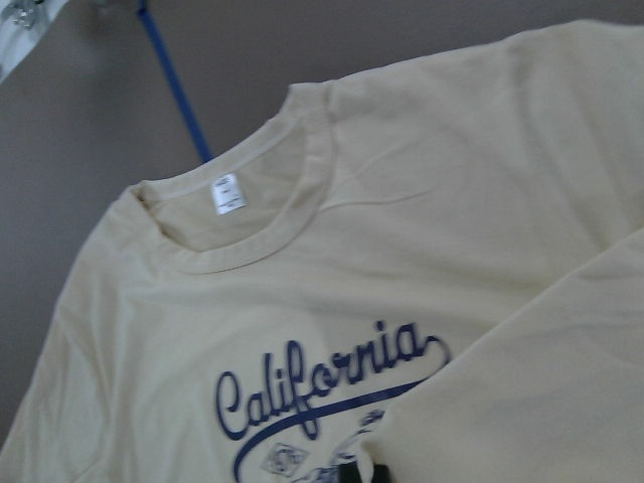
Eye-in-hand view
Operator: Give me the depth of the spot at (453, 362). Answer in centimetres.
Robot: The depth is 21.2 centimetres.
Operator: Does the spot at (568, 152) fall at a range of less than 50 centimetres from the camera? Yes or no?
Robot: Yes.
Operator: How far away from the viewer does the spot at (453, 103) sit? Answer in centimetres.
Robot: That's 26.7 centimetres.
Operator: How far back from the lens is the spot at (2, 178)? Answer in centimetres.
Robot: The depth is 45.0 centimetres.
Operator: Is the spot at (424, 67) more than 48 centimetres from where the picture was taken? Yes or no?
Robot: No.
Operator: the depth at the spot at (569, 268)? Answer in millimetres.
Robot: The depth is 241 millimetres.
